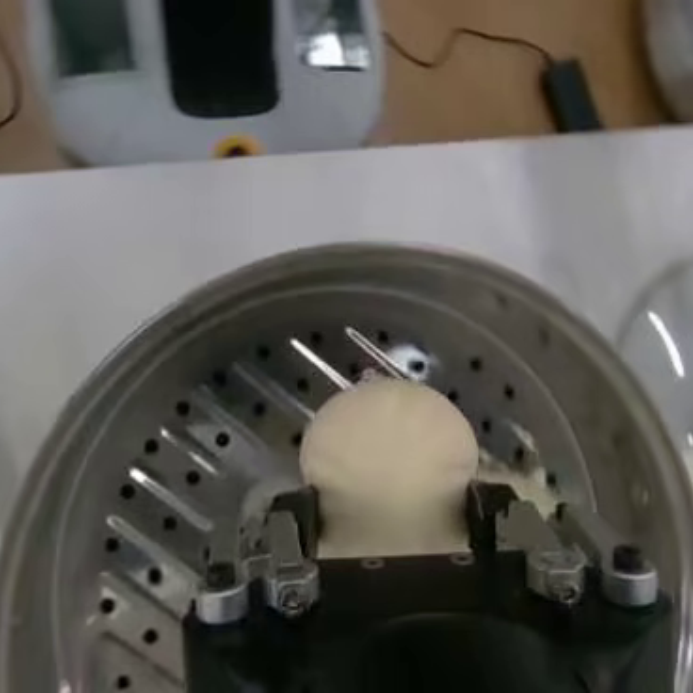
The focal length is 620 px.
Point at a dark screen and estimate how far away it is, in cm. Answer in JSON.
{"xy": [208, 66], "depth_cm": 89.4}
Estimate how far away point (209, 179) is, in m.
0.453
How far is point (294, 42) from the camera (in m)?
1.009
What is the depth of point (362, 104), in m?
1.033
